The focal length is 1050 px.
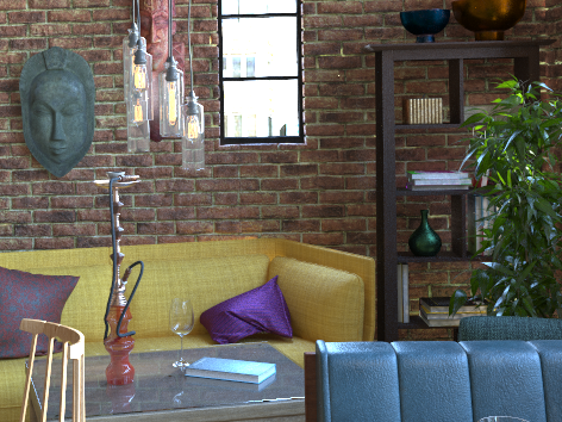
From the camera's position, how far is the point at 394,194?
15.8 ft

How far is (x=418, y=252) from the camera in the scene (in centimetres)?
492

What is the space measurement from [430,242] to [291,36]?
1212 mm

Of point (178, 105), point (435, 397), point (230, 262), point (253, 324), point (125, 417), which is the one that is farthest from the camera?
point (230, 262)

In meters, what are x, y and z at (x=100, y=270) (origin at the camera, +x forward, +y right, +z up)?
(4.78, -0.82, -0.27)

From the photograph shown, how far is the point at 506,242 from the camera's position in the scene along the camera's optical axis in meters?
4.04

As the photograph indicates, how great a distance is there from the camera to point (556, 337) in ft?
12.0

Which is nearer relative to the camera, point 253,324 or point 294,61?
point 253,324

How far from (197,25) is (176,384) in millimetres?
2111

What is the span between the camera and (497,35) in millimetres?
4841

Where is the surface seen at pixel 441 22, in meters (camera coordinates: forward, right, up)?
(4.74, 0.71, 0.84)

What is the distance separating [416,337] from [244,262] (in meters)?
0.93

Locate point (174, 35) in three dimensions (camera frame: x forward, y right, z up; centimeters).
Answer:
(499, -51, 84)

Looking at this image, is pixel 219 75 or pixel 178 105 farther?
pixel 219 75

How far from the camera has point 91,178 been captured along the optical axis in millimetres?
5078

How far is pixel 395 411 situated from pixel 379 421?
47mm

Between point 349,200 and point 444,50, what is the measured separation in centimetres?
87

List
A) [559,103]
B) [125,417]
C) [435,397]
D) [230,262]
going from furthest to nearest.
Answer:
[230,262], [559,103], [125,417], [435,397]

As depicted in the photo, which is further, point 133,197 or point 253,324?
point 133,197

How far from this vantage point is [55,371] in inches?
144

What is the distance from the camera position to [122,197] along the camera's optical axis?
510cm

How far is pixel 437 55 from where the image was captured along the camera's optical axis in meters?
4.77

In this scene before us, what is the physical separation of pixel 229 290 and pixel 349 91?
3.68 ft
